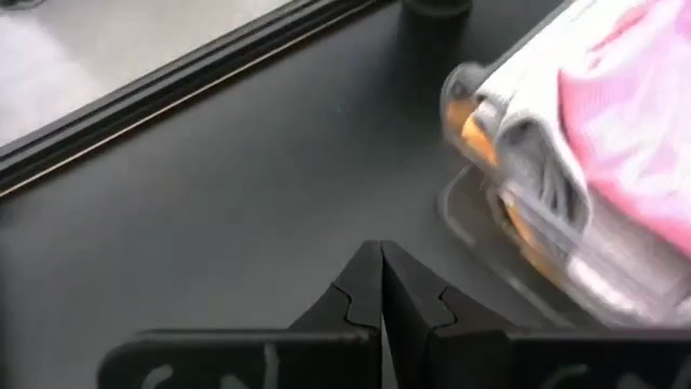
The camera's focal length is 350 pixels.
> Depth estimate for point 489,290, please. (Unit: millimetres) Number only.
219
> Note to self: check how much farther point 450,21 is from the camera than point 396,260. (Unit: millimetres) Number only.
226
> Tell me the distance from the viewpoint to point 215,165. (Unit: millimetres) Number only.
276
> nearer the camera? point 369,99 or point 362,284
point 362,284
